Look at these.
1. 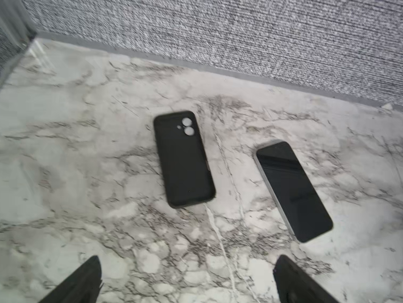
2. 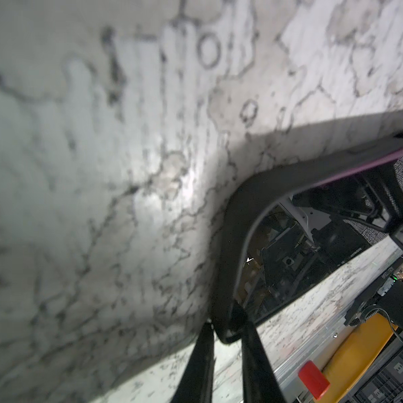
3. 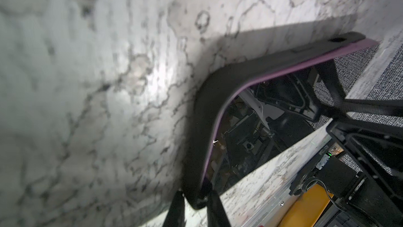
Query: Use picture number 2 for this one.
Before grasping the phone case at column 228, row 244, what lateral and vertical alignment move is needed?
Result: right 0.2 cm; up 4.8 cm
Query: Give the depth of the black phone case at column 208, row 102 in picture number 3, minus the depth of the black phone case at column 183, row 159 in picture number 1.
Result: -22.0 cm
